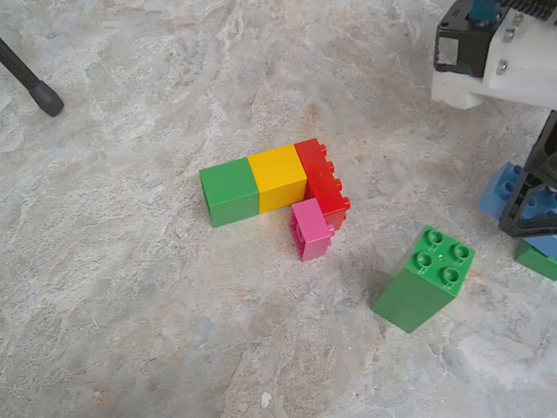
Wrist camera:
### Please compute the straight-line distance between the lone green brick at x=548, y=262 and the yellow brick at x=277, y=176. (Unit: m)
About 0.200 m.

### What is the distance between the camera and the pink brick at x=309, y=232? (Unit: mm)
About 289 mm.

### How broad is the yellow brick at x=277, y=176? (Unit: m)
About 0.037 m.

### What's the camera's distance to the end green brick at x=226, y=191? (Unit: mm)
About 302 mm.

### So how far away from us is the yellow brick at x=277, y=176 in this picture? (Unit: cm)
About 30.7 cm.

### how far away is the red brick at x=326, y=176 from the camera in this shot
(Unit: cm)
About 30.6 cm.

